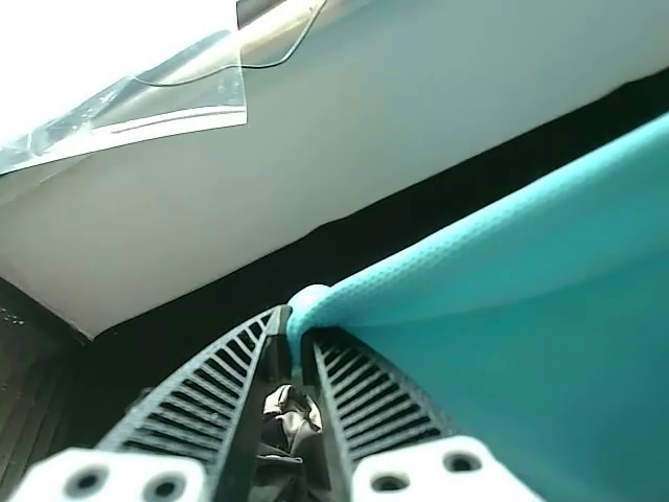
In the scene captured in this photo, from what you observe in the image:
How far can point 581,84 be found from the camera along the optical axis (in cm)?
55.1

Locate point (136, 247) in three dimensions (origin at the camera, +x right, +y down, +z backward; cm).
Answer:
(-24.9, 0.5, -63.7)

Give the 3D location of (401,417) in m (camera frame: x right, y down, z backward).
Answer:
(0.015, 0.033, -0.089)

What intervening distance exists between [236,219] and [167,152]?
122 millimetres

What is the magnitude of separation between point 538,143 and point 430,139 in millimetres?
140

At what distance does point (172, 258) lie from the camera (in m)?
0.656

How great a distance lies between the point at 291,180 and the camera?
0.596 metres

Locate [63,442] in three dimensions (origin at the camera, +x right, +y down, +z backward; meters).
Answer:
(-0.327, 0.251, -0.600)

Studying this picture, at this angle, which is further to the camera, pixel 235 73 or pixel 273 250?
pixel 273 250

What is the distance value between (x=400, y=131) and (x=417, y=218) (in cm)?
11.2

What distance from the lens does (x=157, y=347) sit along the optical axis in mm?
649

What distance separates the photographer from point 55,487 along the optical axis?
6.8cm

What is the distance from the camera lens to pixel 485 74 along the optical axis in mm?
529

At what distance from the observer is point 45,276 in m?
0.651

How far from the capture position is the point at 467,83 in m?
0.533

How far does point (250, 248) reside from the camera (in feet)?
2.162

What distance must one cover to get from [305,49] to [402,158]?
177 millimetres

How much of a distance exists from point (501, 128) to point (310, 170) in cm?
23.5

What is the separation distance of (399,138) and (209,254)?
0.983 feet
